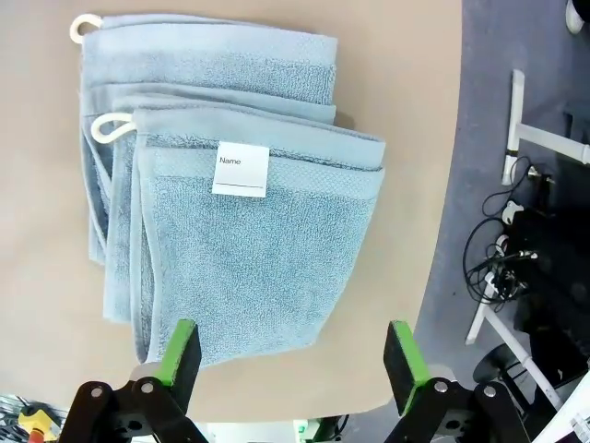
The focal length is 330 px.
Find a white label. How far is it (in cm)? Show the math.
Pixel: (242, 163)
Edge pixels: (216, 167), (266, 172)
Apparent size = sqrt((266 - 216)**2 + (172 - 167)**2) = 50 px
Actual size ~ 3.1 cm
Distance from the camera = focal length * actual size / apparent size = 330 * 3.1 / 50 = 20.5 cm
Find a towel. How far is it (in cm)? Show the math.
Pixel: (253, 268)
Edge pixels: (133, 234), (362, 238)
Apparent size = sqrt((362 - 133)**2 + (238 - 234)**2) = 229 px
Actual size ~ 15.9 cm
Distance from the camera = focal length * actual size / apparent size = 330 * 15.9 / 229 = 22.9 cm
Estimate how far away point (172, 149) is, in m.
0.191
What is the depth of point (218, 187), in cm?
20.2
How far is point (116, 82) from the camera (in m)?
0.185
